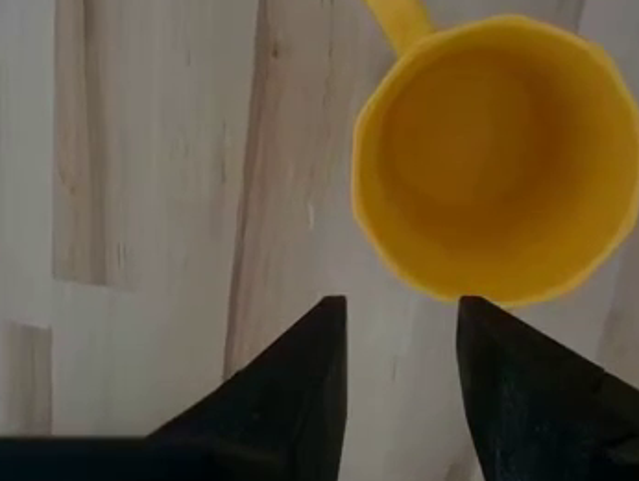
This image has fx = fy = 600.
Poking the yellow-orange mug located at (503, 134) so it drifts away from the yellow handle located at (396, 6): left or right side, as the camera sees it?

Left.

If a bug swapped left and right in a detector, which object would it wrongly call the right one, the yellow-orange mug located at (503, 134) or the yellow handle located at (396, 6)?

The yellow handle.

